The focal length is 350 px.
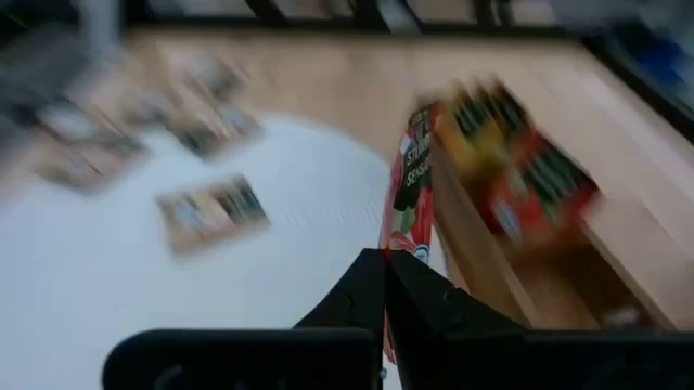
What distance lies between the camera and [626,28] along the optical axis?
21.41 inches

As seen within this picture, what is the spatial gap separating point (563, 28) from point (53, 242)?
0.72 metres

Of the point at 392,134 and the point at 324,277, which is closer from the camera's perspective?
the point at 324,277

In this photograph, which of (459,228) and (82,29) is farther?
(82,29)

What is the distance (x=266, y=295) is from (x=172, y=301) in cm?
6.3

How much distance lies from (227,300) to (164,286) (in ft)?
0.16

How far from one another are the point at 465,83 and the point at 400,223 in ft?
1.35

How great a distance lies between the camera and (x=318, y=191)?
0.32 m

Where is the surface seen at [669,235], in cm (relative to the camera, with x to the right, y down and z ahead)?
(27.1, 3.3, 29.3)

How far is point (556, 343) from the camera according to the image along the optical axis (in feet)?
0.11

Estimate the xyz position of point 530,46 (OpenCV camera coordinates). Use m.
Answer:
(0.295, -0.245, 0.564)

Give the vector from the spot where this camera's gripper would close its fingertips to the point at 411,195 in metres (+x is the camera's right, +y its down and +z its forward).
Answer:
(0.011, -0.019, 0.011)

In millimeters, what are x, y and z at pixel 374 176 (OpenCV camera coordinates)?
(24, -20, 333)

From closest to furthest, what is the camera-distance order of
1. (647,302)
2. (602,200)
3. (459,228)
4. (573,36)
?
(647,302)
(459,228)
(602,200)
(573,36)

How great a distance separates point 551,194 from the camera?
234 mm

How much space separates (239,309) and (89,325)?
9.5 centimetres

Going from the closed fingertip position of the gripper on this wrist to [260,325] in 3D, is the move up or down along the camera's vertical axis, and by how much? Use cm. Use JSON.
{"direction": "down", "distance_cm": 6.6}

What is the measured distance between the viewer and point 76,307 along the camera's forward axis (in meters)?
0.23

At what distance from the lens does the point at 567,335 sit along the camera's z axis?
35 mm

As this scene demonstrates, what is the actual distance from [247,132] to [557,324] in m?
0.33

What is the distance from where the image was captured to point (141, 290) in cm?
24.2

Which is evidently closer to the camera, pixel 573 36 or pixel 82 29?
pixel 82 29

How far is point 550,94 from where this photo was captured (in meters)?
0.45

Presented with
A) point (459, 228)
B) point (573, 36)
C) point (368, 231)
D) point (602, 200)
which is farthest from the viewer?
point (573, 36)

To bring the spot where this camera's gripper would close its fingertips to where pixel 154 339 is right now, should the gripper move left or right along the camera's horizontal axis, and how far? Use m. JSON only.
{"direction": "left", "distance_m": 0.030}

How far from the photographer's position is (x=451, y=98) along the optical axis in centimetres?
31.4

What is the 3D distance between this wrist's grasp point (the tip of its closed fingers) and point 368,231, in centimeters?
17.7
